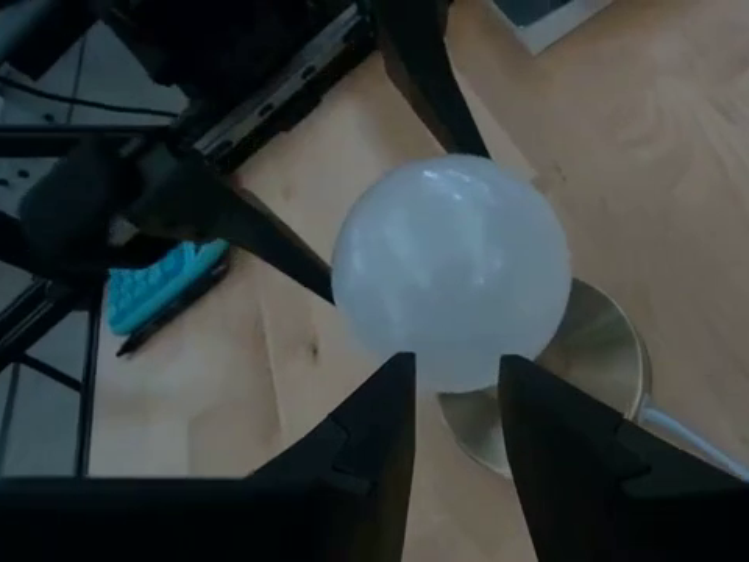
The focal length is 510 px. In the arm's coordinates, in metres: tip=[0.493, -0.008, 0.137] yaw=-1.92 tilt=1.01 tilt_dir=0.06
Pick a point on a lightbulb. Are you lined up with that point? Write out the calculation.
Lightbulb: pixel (451, 264)
Spot straight below the gripper: (479, 386)
Offset right in the picture ≈ 0.003 m
Offset up in the picture ≈ 0.023 m
Picture right, in the arm's axes = (cos(yaw), sin(yaw)) = (cos(-1.92), sin(-1.92)) = (-0.342, -0.940)
Picture up, in the arm's axes = (-sin(yaw), cos(yaw)) = (0.940, -0.342)
Move = offset right × picture right + offset up × picture up = 0.003 × (-0.342, -0.940) + 0.023 × (0.940, -0.342) = (0.021, -0.011) m
New position = tip + move = (0.493, -0.008) + (0.021, -0.011) = (0.514, -0.019) m
Length of the move = √(0.021² + (-0.011)²) = 0.024 m
Lined up (within 0.02 m)? 0.024 ≥ 0.02, so no
